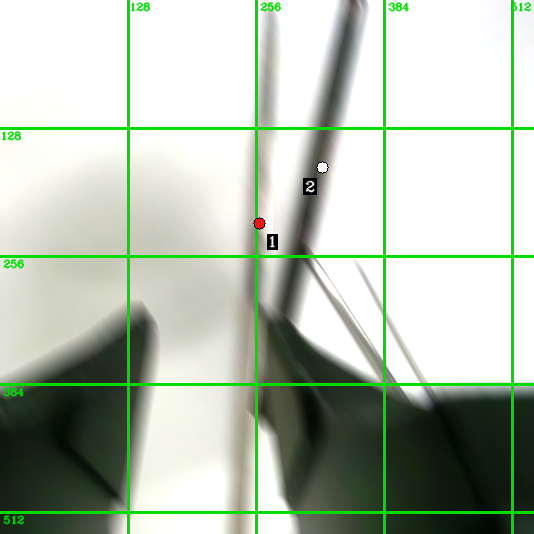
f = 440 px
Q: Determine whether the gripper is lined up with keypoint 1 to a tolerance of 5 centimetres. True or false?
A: True.
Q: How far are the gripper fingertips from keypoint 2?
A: 7 centimetres.
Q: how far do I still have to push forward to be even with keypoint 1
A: 3 centimetres.
